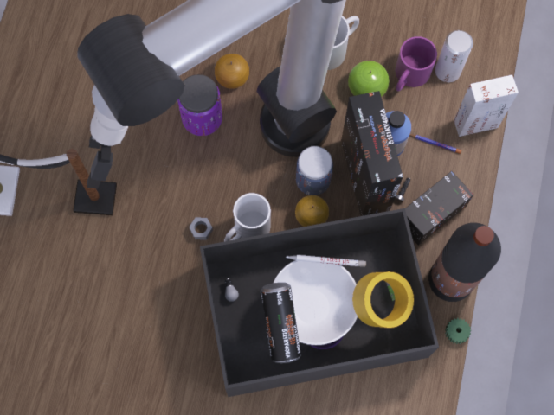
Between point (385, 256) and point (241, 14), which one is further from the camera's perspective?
point (385, 256)

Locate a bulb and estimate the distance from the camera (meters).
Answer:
(230,290), 1.876 meters

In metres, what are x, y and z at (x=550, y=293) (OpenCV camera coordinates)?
(0.659, 0.207, 2.408)

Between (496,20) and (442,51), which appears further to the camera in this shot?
(496,20)

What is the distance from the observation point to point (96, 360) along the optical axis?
6.111 feet

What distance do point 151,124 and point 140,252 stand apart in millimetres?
267

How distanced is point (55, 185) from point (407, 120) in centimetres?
69.5

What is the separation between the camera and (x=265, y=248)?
1887 mm

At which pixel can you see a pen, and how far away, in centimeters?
[328,260], 182.2 centimeters

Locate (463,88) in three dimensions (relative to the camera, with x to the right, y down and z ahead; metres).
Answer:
(0.379, -0.242, 2.033)

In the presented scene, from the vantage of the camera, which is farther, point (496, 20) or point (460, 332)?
point (496, 20)

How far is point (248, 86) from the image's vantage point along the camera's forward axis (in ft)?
6.665

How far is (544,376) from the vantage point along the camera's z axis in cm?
229.5

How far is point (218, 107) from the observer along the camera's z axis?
1920 millimetres

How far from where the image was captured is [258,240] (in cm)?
182.6

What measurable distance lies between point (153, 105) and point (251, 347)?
63.0cm

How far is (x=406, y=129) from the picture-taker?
189.4 cm

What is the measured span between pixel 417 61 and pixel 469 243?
21.15 inches

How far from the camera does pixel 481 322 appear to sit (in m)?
2.703
